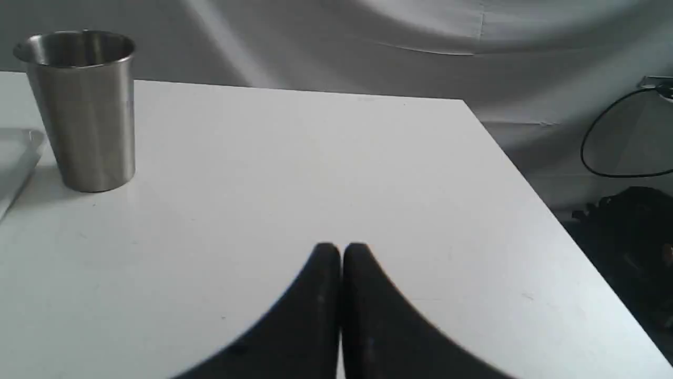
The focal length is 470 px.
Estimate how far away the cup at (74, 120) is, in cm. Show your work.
Actual size ≈ 13.9 cm
Edge pixels: (74, 31), (74, 189)
Size in the image = 189 - 31 = 158 px
Distance from the camera = focal length * actual size / size in the image = 470 * 13.9 / 158 = 41.3 cm
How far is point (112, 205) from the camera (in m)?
0.408
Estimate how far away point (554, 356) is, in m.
0.342
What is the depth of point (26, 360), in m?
0.277
